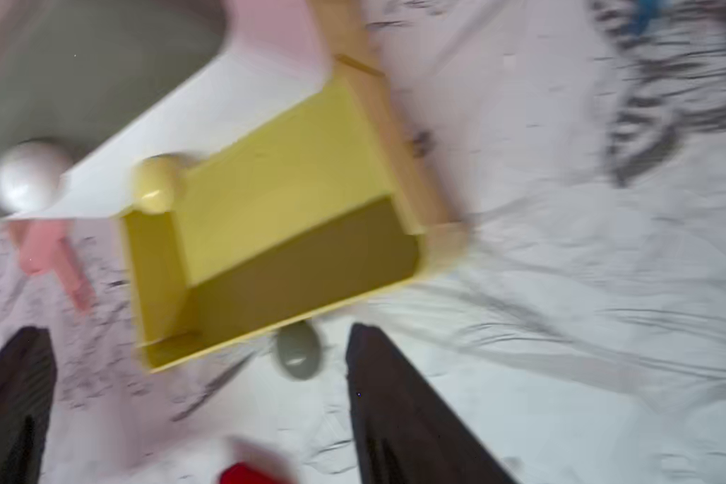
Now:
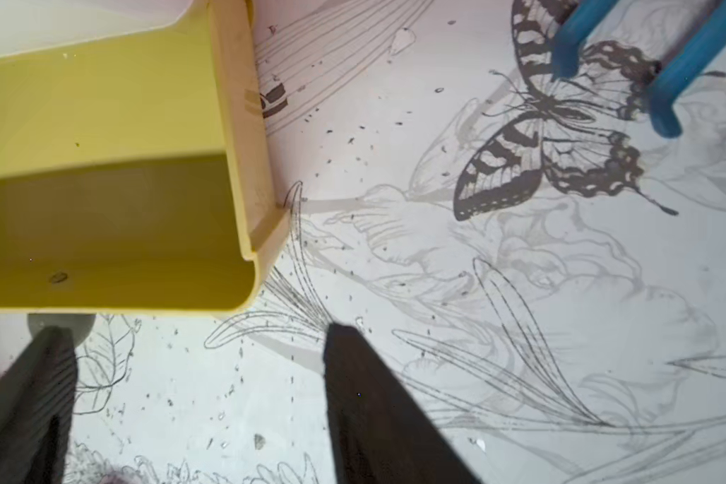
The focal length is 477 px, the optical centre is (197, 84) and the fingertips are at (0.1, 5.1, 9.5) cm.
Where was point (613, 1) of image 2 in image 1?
out of view
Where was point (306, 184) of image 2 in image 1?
[472, 200]
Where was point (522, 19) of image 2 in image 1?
[600, 12]
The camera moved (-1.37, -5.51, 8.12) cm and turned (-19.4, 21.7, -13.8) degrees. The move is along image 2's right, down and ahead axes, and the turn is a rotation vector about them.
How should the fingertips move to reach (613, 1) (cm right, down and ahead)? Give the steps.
Match in image 1: out of view, so can't triangulate
Estimated depth ~ 16.5 cm
Right of the camera ~ 14.4 cm
Down from the camera ~ -2.7 cm
From the fingertips = (right, down, depth) - fingertips = (14.4, -2.7, 16.5) - (0.1, 5.1, 9.5) = (14.3, -7.8, 7.0) cm
Would the fingertips close on that exact spot? no
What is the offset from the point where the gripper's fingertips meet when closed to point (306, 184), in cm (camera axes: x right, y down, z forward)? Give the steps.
Match in image 1: (472, 200)
Lens distortion: small
Without the rotation = (472, 200) rotated by (19.4, -21.7, 13.8) degrees = (250, 65)
Shift in y = 65 - 184 = -119 px
Pixels from centre = 65 - 84 = -19 px
Depth = (focal length * move down - pixels from centre * move ahead) / shift = (477 * (-5.51) - (-19) * 8.12) / (-119) = (-2628.27 - (-154.28)) / (-119) = -2473.99 / (-119) = 20.8 cm
Right of the camera ~ 4.8 cm
Down from the camera ~ 4.0 cm
From the fingertips = (right, down, depth) - fingertips = (4.8, 4.0, 20.8) - (0.1, 5.1, 9.5) = (4.7, -1.1, 11.3) cm
Would the fingertips close on that exact spot? no
